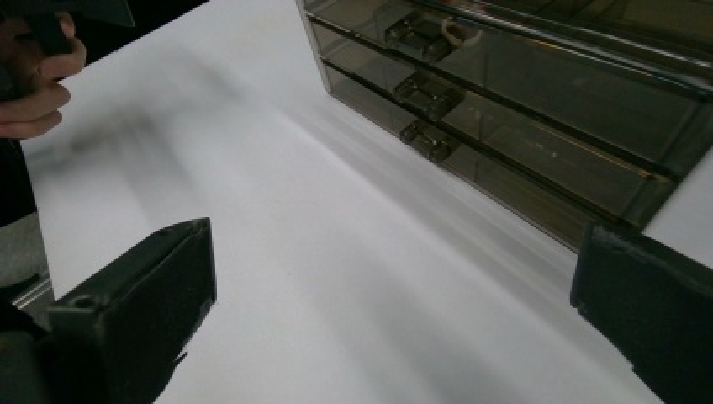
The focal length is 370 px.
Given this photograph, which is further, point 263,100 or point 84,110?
point 84,110

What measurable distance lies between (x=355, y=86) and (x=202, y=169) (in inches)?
5.37

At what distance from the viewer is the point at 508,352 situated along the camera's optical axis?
16.4 centimetres

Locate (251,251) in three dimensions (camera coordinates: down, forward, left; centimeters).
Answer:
(3.1, 23.1, 6.6)

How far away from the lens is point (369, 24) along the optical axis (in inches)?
7.94

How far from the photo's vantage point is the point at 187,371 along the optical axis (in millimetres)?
194

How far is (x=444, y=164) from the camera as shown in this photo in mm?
229

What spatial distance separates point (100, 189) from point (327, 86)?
208 millimetres

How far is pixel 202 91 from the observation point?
0.35m

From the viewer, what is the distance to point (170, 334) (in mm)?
69

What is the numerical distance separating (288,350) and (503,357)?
4.12 inches

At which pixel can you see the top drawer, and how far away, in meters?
(454,32), 0.157 meters

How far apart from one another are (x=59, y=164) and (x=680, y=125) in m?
0.44

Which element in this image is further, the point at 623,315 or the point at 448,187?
the point at 448,187

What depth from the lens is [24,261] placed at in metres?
1.26

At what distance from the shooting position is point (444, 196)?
0.22 meters

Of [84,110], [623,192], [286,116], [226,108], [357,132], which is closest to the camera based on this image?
[623,192]

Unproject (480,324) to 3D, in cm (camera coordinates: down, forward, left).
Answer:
(5.8, 17.4, -5.9)
